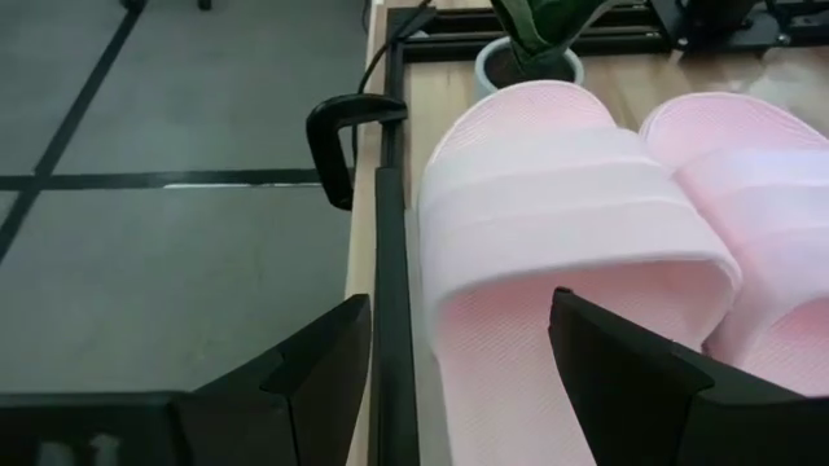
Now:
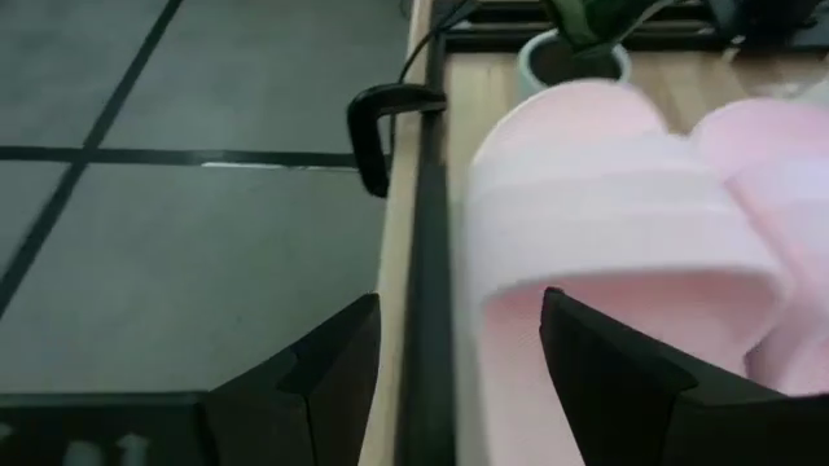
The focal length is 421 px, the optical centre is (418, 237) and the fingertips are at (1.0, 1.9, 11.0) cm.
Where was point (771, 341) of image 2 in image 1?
[724, 327]
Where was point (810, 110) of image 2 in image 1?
[753, 104]
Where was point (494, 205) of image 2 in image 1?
[450, 206]
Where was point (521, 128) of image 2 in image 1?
[477, 128]
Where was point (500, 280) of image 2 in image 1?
[454, 283]
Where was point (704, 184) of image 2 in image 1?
[653, 177]
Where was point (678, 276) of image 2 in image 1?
[632, 269]
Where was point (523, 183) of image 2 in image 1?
[475, 184]
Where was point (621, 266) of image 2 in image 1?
[575, 261]
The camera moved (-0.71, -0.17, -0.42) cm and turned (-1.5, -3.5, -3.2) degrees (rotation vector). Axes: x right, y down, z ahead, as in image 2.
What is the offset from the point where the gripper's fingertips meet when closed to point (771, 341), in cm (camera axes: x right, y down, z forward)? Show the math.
Same point in image 1: (724, 327)
Lens distortion: small, but the shift is too small to rely on once the turn is undone
Depth by eye ≈ 12.9 cm
Right of the camera ≈ 11.0 cm
Down from the camera ≈ 3.2 cm
Offset = (right, down, depth) − fingertips = (11.0, 3.2, 12.9) − (1.0, 1.9, 11.0) = (10.0, 1.3, 1.9) cm
If I closed now, would that point be between the fingertips? no
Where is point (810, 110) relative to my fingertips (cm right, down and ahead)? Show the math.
Same point in image 1: (753, 104)
Lens distortion: small
Without the rotation = (753, 104) rotated by (1.5, 3.5, 3.2) degrees = (808, 105)
Parallax in y = 105 − 110 = -5 px, too small to triangulate
Depth by eye ≈ 19.0 cm
Right of the camera ≈ 17.9 cm
Down from the camera ≈ -5.8 cm
Offset = (right, down, depth) − fingertips = (17.9, -5.8, 19.0) − (1.0, 1.9, 11.0) = (16.9, -7.7, 8.0) cm
If I closed now, would that point be between the fingertips? no
